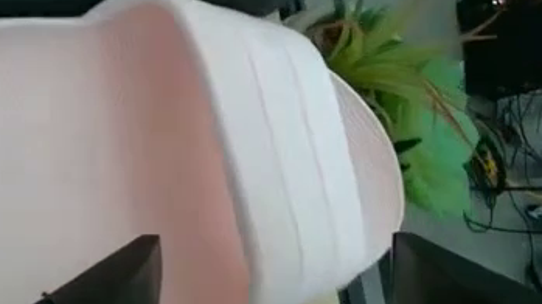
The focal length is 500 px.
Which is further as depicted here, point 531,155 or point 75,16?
point 531,155

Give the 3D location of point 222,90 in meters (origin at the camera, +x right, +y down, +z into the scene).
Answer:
(-0.011, -0.014, 0.112)

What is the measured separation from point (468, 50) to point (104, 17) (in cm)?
251.6

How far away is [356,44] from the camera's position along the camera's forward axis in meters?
0.236

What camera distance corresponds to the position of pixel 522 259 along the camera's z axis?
2.499 meters

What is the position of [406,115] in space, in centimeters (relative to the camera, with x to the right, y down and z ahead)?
(6.2, -1.7, 24.0)

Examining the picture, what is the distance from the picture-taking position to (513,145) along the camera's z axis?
8.136 ft

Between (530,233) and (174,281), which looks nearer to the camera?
(174,281)

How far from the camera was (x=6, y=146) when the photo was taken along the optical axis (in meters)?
0.116

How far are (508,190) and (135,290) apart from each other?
2.650m

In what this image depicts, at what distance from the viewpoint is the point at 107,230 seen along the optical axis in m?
0.124

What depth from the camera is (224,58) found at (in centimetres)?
11.6

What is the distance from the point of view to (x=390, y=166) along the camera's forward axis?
0.201 meters

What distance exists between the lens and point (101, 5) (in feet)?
0.402

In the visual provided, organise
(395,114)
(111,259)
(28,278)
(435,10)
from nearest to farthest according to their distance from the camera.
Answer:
(111,259) < (28,278) < (395,114) < (435,10)

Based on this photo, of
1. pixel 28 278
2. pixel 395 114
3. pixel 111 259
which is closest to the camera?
pixel 111 259

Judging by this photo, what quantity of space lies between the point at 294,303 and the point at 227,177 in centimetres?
3.8

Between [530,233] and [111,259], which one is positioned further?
[530,233]

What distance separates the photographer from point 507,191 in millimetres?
2466

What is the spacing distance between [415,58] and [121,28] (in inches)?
6.75

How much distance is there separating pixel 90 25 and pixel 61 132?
28mm

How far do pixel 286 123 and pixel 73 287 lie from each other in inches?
2.79

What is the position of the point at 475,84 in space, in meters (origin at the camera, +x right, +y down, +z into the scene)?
(0.935, -0.308, 2.400)
